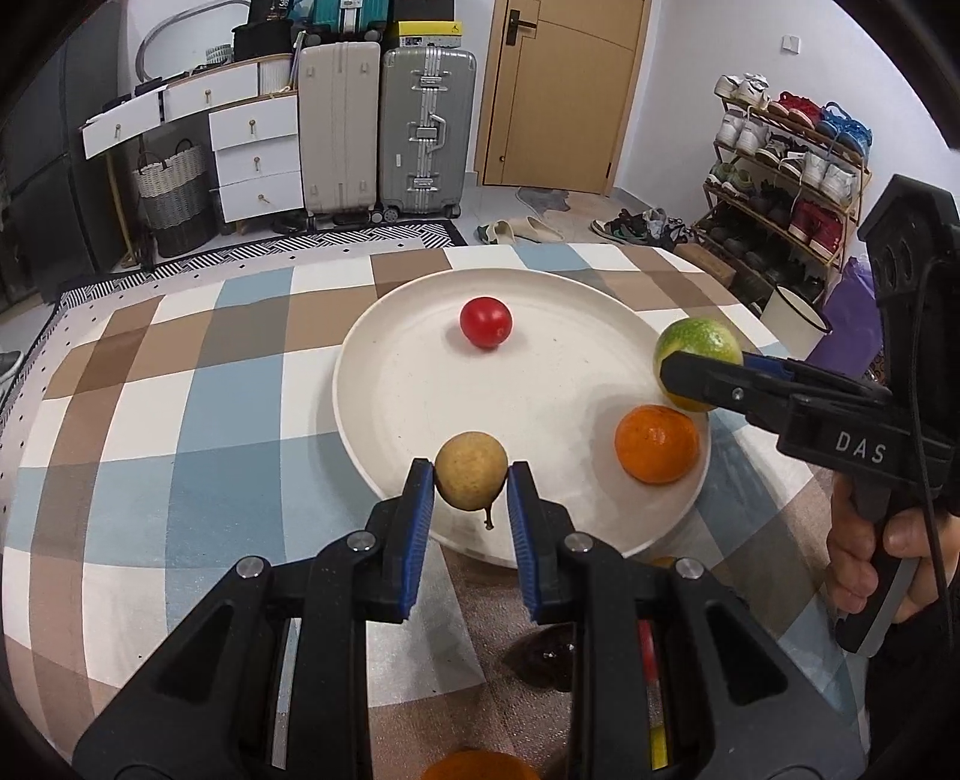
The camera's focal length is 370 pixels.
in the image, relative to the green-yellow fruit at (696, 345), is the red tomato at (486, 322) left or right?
left
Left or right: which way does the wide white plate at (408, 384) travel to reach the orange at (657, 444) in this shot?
right
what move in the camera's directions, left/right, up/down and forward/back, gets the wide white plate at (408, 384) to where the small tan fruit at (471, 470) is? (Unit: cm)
4 right; 3 down; 11 back
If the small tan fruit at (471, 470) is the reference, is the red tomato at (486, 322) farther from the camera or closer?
farther
